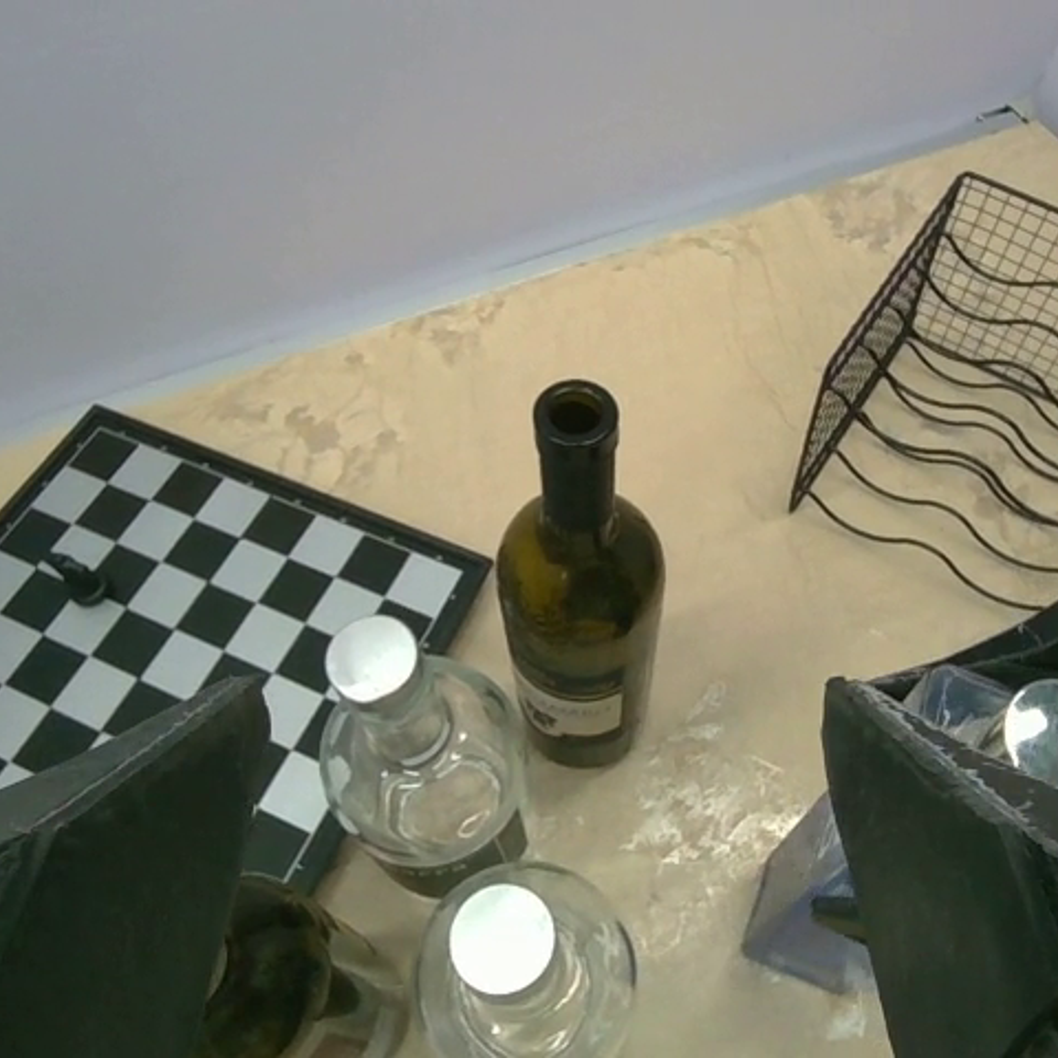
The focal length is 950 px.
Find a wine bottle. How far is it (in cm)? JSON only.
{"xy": [583, 556], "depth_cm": 38.2}
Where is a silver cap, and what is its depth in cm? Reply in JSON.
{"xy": [375, 655], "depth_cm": 33.2}
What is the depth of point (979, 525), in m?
0.643
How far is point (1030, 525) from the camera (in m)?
0.643
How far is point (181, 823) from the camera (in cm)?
11.5
